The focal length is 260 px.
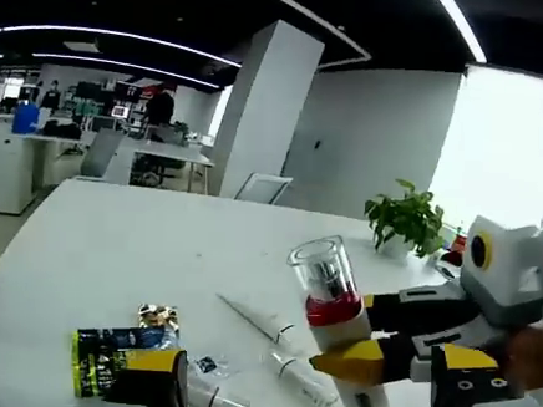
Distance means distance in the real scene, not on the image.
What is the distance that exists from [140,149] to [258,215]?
5.662 ft

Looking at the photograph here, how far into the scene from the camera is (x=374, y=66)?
10.218 feet

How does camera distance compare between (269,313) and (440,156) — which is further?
(440,156)

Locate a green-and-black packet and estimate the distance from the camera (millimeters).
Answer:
[111,355], 252 millimeters

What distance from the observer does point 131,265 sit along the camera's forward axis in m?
0.48

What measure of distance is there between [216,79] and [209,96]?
1.651ft

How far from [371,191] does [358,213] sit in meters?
0.32

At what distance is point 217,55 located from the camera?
449.2 centimetres

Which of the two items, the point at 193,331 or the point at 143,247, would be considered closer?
the point at 193,331

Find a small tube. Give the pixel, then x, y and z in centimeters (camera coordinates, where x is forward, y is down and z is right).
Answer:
(214, 400), at (22.2, 20.8, -7.1)

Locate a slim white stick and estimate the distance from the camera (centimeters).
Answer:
(255, 318), 41.7 centimeters

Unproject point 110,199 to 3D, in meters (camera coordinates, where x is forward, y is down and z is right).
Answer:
(0.788, -0.027, -0.561)

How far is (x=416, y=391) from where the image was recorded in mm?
301

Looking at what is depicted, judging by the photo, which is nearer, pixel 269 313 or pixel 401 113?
pixel 269 313

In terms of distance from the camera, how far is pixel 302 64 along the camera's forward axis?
293.4 cm

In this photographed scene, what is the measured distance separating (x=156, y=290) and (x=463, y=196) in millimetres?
2643

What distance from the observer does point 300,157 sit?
3974 mm

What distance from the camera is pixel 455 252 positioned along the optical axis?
131.6cm

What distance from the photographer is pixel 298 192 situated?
12.799ft

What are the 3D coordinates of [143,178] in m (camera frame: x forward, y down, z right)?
(3.508, -0.394, -1.866)
